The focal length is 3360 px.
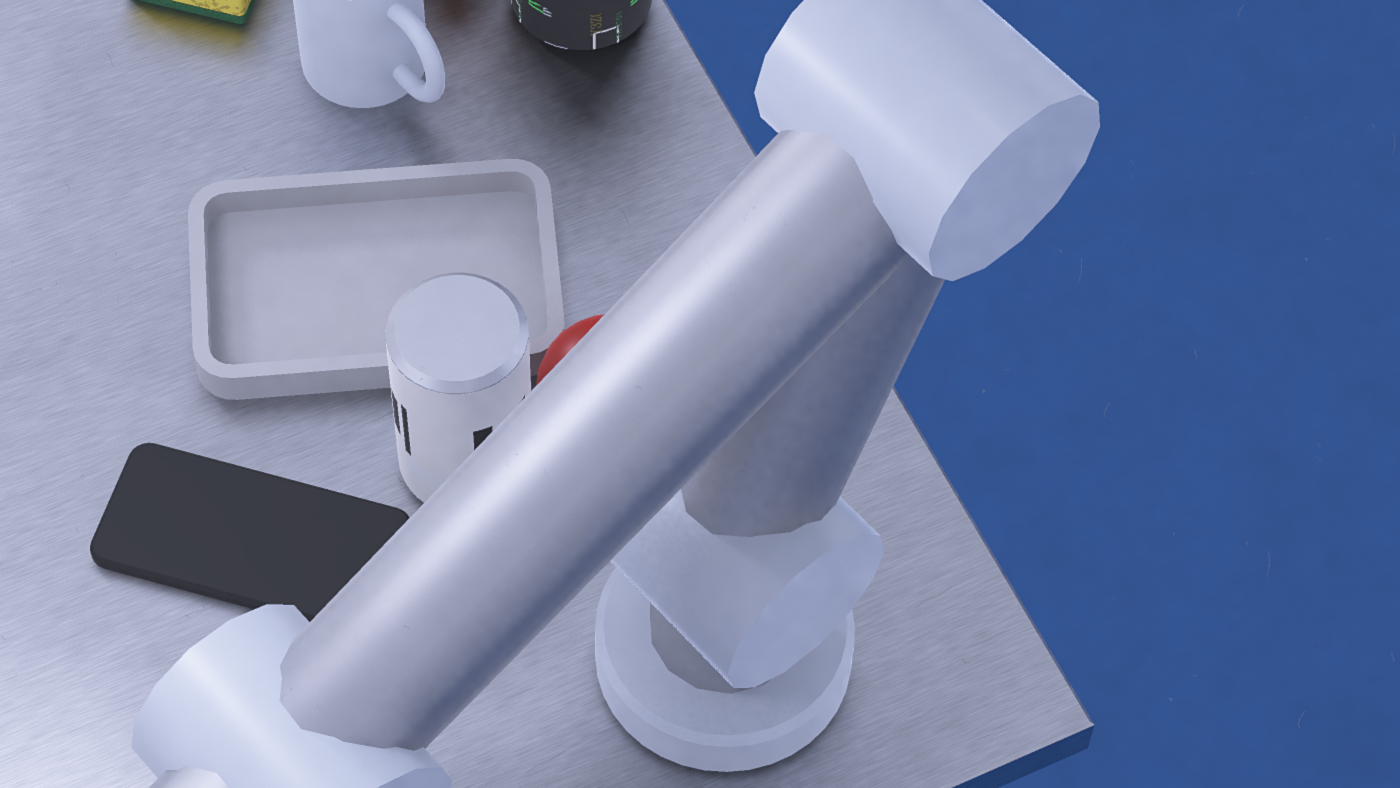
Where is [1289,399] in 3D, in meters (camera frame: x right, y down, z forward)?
(0.487, 0.005, 2.773)

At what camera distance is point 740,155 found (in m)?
1.749

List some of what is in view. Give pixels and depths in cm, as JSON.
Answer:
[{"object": "can", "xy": [453, 372], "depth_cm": 153.4}, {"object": "phone", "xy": [236, 531], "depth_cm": 161.8}]

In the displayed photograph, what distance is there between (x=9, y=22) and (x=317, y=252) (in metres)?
0.226

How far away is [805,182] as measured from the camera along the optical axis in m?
1.305

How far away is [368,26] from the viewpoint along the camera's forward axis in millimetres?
1701

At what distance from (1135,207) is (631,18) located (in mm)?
1173

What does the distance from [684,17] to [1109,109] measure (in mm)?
382

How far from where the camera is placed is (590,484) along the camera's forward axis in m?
1.339

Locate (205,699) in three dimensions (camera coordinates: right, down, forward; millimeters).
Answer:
(-204, 126, 1388)

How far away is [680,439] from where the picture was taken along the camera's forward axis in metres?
1.336

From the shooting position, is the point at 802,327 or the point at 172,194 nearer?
the point at 802,327

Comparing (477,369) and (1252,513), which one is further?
(1252,513)

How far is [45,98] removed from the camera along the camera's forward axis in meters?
1.758

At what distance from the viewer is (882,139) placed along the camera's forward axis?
4.212 feet

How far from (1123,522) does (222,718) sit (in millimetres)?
1431

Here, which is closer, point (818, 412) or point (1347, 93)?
point (818, 412)

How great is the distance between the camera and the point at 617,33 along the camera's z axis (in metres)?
1.771
